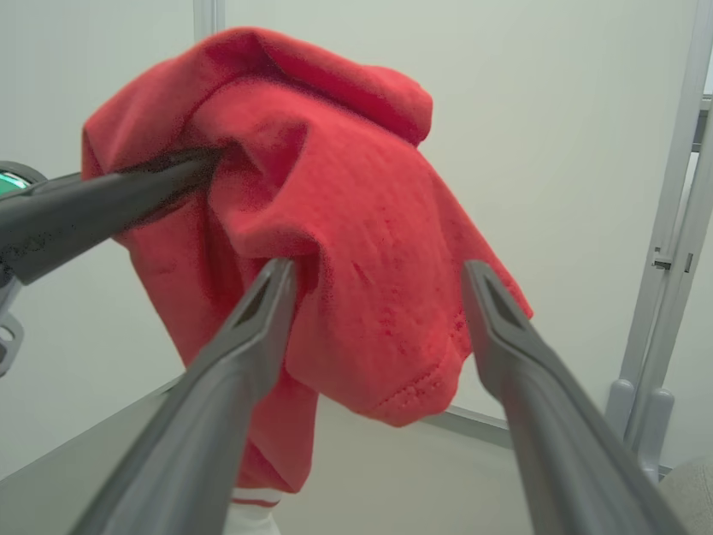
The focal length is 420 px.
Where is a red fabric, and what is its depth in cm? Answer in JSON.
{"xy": [331, 198], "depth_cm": 11.8}
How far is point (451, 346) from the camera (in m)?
0.143
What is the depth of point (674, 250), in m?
0.718
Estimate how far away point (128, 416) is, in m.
0.938
